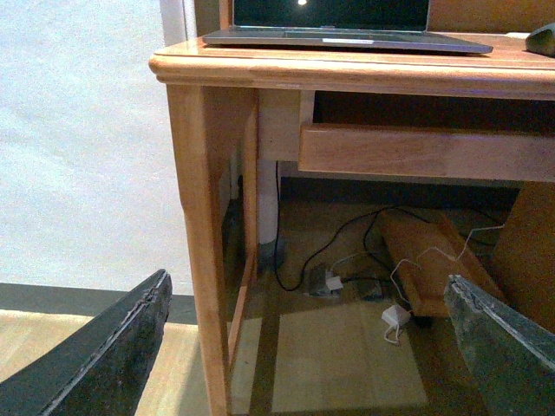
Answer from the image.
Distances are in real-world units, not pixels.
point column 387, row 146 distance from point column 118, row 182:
22.4 inches.
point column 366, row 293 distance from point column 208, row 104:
33.9 inches.
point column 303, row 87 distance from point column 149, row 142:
17.3 inches.
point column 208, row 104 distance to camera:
13.9 inches.
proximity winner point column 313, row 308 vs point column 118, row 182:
Point column 118, row 182.
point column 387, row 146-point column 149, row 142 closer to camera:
Point column 387, row 146.
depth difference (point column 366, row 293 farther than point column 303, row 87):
29.6 inches.
